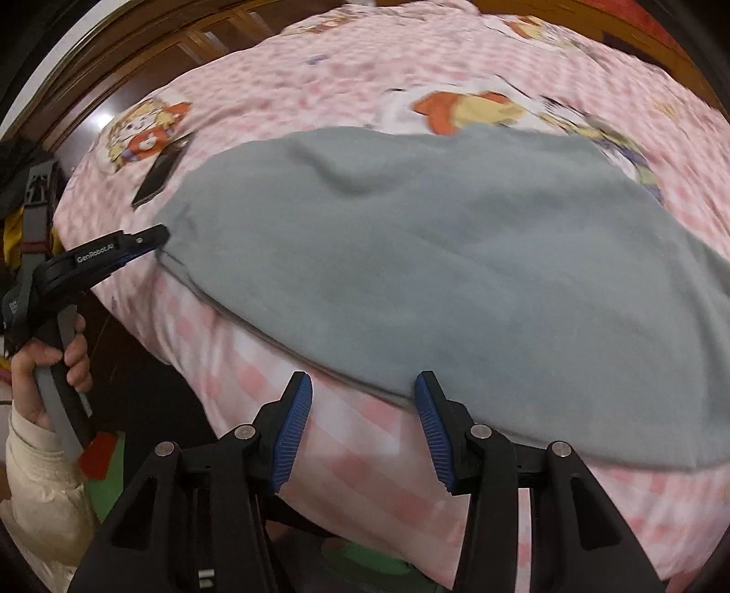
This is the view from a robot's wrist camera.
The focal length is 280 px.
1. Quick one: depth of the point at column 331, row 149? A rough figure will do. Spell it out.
nineteen centimetres
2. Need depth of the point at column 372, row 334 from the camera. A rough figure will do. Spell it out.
fourteen centimetres
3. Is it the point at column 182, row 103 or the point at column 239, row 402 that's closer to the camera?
the point at column 239, row 402
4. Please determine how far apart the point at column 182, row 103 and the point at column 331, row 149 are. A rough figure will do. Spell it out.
fifty-two centimetres
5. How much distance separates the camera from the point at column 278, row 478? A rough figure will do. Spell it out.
seven centimetres
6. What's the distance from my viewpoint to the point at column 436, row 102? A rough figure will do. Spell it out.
twenty-three centimetres
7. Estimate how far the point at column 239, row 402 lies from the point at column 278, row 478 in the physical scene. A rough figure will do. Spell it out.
ten centimetres
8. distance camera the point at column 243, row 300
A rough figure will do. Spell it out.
seventeen centimetres
